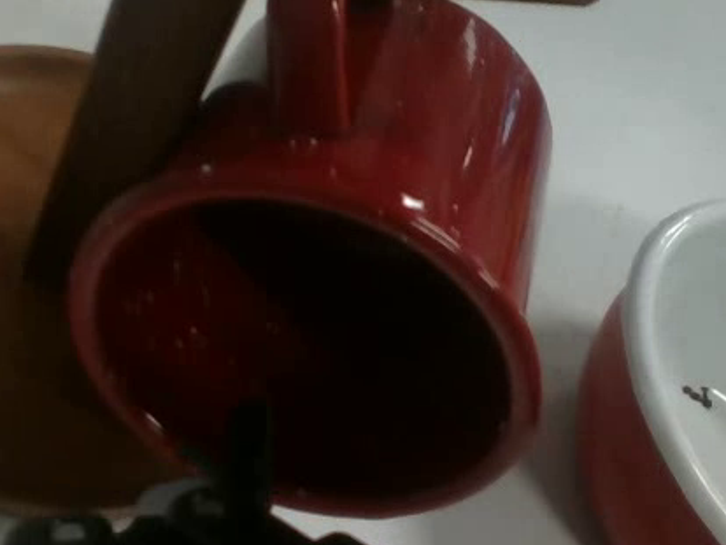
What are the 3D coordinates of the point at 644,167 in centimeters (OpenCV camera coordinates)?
(12.2, -4.6, 46.5)

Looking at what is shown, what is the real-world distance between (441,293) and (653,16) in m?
0.324

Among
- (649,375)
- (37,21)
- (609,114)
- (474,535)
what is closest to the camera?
(649,375)

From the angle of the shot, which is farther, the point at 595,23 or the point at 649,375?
the point at 595,23

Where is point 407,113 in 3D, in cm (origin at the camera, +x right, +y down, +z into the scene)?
(0.9, -3.2, 21.3)

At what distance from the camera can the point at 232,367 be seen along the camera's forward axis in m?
0.266

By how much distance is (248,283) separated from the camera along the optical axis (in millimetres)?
278

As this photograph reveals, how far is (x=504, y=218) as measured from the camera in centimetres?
21.4

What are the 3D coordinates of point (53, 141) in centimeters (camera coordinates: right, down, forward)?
(-9.6, -4.1, 32.4)

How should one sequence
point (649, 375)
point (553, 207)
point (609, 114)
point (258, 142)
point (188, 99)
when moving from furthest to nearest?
point (609, 114)
point (553, 207)
point (649, 375)
point (188, 99)
point (258, 142)

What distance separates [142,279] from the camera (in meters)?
0.254

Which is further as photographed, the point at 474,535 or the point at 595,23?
the point at 595,23

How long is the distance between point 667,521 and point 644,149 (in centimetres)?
21.6

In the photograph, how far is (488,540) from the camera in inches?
12.87

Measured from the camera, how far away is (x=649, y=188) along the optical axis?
45.9 cm

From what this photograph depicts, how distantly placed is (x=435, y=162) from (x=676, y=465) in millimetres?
125

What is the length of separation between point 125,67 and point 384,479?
110mm

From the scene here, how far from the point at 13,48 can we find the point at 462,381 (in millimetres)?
180

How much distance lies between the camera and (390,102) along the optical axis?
0.699 ft

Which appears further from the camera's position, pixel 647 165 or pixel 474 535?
pixel 647 165

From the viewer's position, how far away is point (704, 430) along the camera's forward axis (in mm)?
392

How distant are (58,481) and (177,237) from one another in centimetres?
6.9

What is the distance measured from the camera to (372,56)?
0.720 ft
